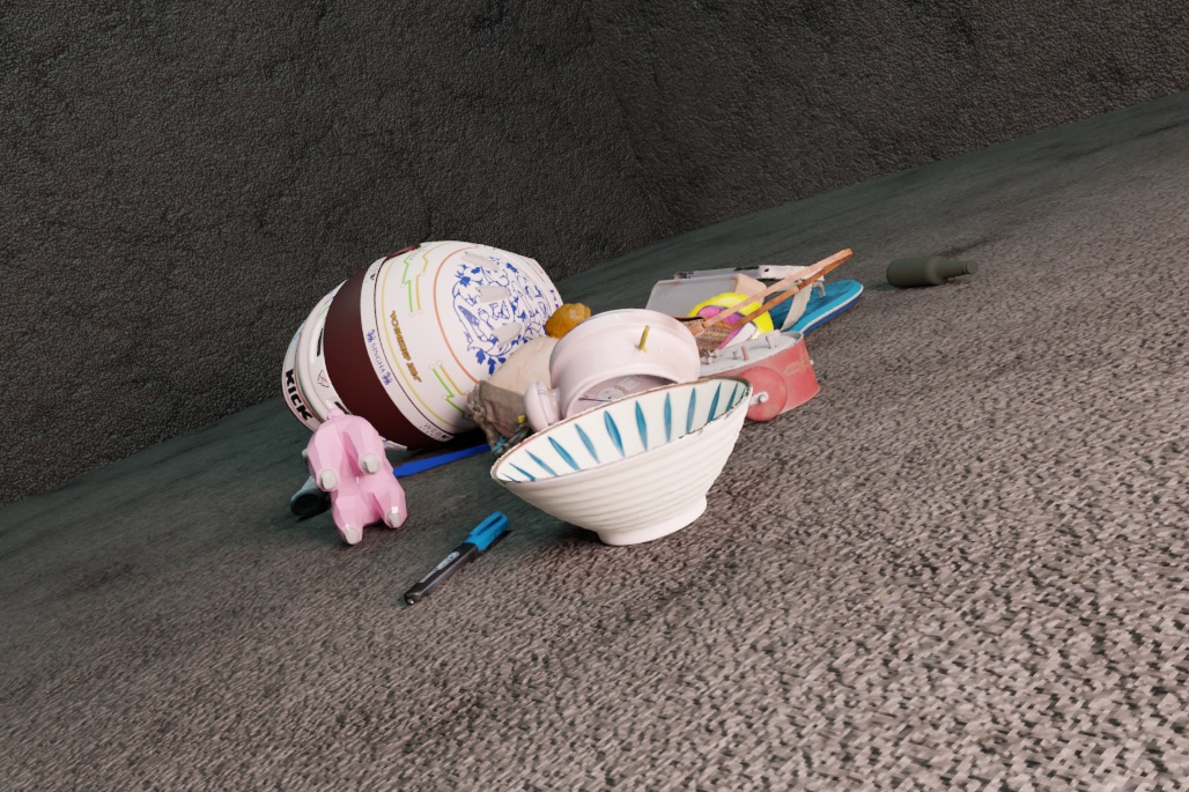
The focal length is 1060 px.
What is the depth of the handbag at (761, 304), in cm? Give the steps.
Opposite edges: (688, 330), (852, 255)
True size parallel to the image plane ~ 15.6 cm
Apparent size = sqrt((852 - 688)**2 + (330 - 255)**2) = 180 px
Depth = focal length * true size / apparent size = 1060 * 15.6 / 180 = 91.9 cm
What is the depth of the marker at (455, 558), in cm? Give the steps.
Opposite edges: (406, 603), (506, 516)
True size parallel to the image plane ~ 9.4 cm
Apparent size = sqrt((506 - 406)**2 + (603 - 516)**2) = 133 px
Depth = focal length * true size / apparent size = 1060 * 9.4 / 133 = 74.9 cm
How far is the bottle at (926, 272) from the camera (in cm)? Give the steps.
Opposite edges: (885, 275), (978, 265)
True size parallel to the image plane ~ 10.1 cm
Apparent size = sqrt((978 - 885)**2 + (275 - 265)**2) = 94 px
Depth = focal length * true size / apparent size = 1060 * 10.1 / 94 = 113.9 cm
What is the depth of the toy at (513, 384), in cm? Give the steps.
Opposite edges: (471, 419), (590, 308)
True size parallel to the image plane ~ 16.1 cm
Apparent size = sqrt((590 - 471)**2 + (419 - 308)**2) = 163 px
Depth = focal length * true size / apparent size = 1060 * 16.1 / 163 = 104.7 cm
